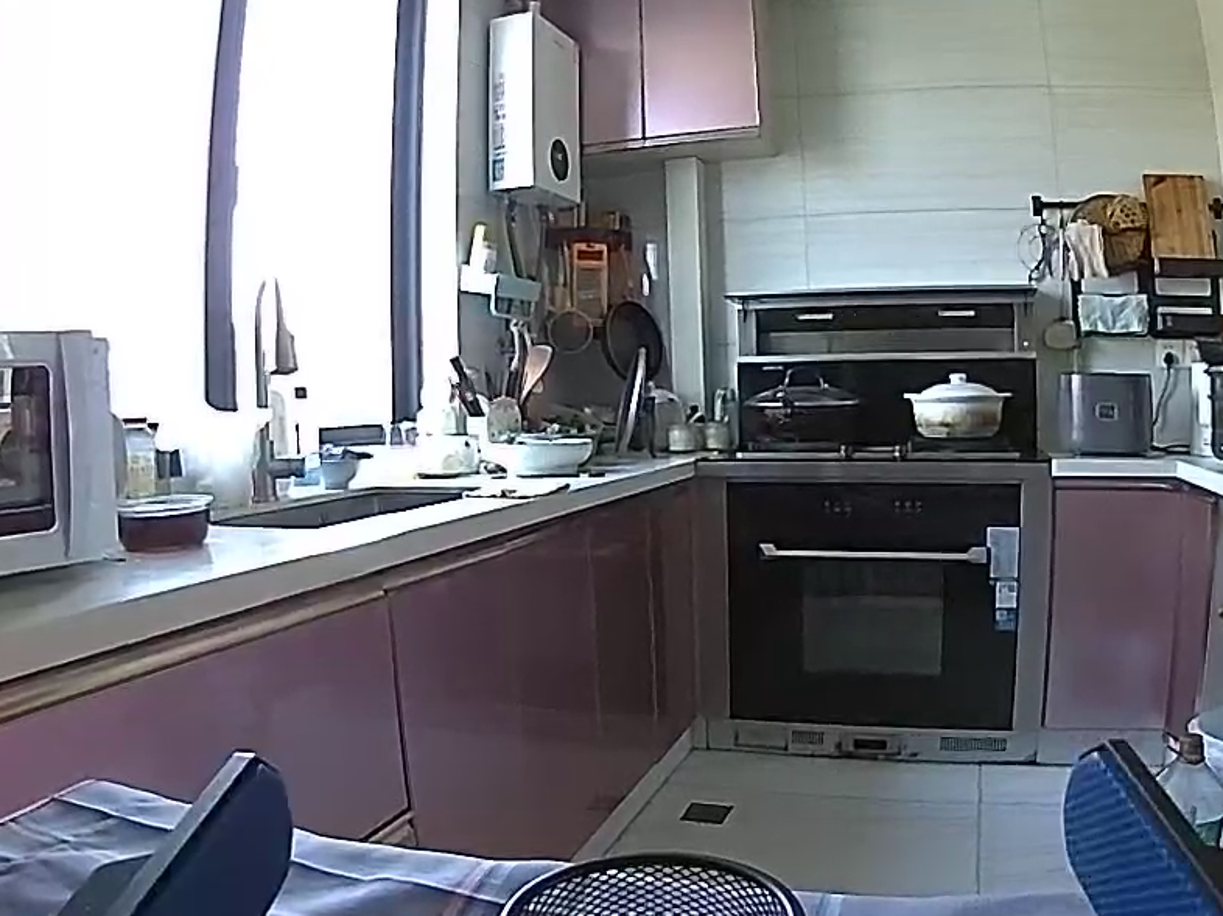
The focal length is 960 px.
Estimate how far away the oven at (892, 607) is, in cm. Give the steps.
True span ≈ 82.3 cm
Endpoints: (726, 602), (1045, 612)
Span in pixels = √((1045 − 726)² + (612 − 602)²) = 319 px
Depth = focal length × true span ÷ span in pixels = 960 × 82.3 ÷ 319 = 247.7 cm
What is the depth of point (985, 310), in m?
2.646
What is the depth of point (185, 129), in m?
1.608
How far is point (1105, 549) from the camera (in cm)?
217.0
